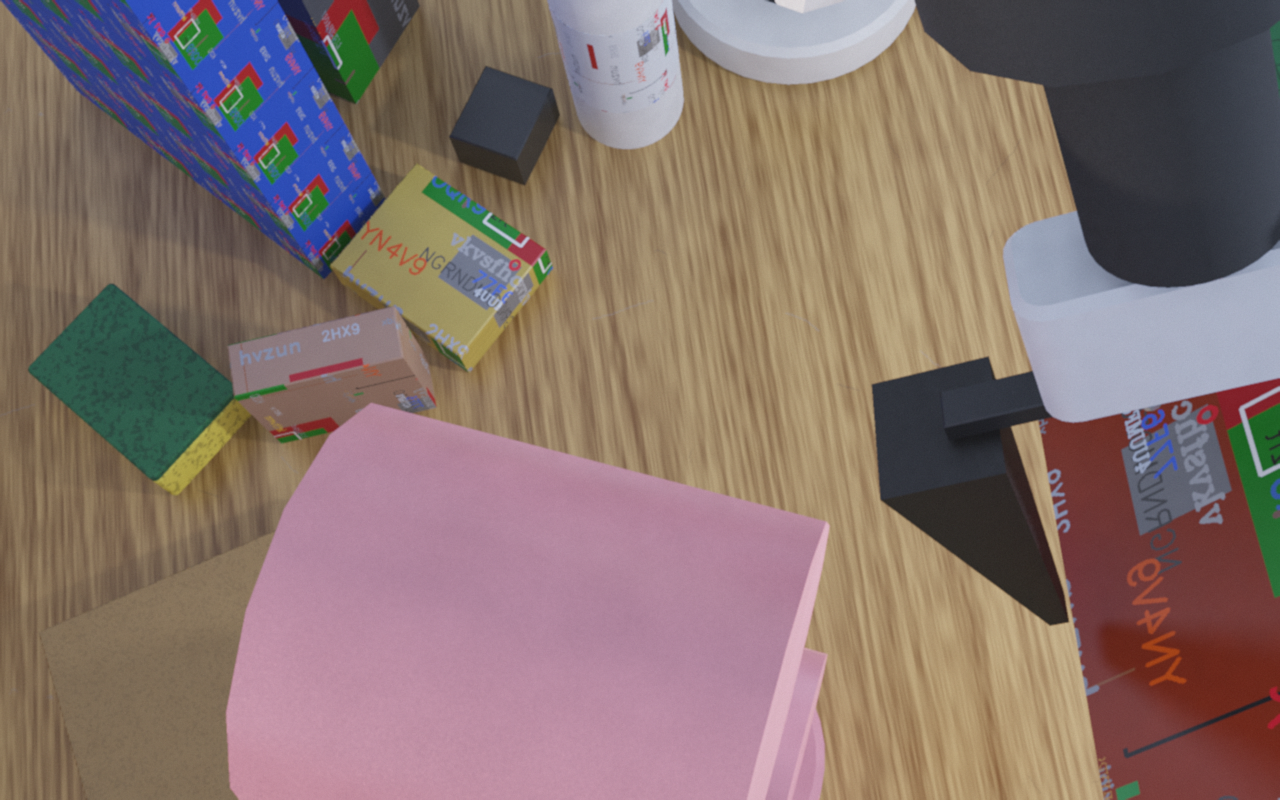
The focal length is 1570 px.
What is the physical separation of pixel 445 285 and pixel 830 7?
25.3 centimetres

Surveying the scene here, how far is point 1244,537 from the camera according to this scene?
1.432 feet

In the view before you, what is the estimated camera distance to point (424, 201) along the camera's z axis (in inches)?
32.76

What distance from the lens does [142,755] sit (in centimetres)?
74.5

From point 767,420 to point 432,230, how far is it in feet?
0.664

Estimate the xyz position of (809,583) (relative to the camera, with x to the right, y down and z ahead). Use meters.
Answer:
(0.034, 0.037, 0.315)

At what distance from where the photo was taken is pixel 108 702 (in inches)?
29.72

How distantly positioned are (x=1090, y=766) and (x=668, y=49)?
0.405 m

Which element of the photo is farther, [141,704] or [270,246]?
[270,246]

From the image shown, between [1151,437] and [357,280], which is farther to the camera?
[357,280]

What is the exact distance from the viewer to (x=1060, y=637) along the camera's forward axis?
754 mm

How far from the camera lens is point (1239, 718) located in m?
0.408

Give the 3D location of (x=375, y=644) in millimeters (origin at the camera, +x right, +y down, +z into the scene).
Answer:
(-50, 46, 295)

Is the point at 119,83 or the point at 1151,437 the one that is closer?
the point at 1151,437

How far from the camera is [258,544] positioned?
774 millimetres

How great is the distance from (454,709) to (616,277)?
558 mm

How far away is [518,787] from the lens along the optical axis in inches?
11.49

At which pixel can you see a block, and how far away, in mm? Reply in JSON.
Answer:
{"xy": [505, 125], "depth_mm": 837}
